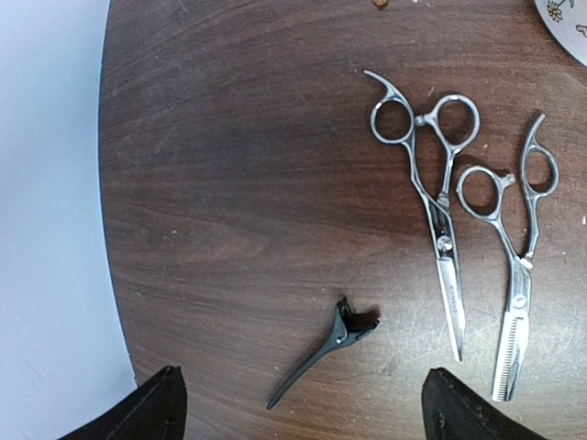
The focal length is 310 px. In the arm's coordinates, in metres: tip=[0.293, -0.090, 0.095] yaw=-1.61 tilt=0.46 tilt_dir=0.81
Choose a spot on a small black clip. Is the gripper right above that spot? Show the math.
Small black clip: pixel (349, 329)
Going straight down, the gripper lands at: (357, 303)
Offset right in the picture ≈ -0.002 m
Offset up in the picture ≈ -0.015 m
Picture right, in the arm's axes = (cos(yaw), sin(yaw)) = (cos(-1.61), sin(-1.61)) = (-0.039, -0.999)
Picture up, in the arm's axes = (-sin(yaw), cos(yaw)) = (0.999, -0.039)
Move = offset right × picture right + offset up × picture up = -0.002 × (-0.039, -0.999) + (-0.015) × (0.999, -0.039) = (-0.015, 0.003) m
New position = tip + move = (0.293, -0.090) + (-0.015, 0.003) = (0.278, -0.087) m
Length of the move = √((-0.015)² + 0.003²) = 0.015 m
Lined up (within 0.02 m)? 0.015 < 0.02, so yes
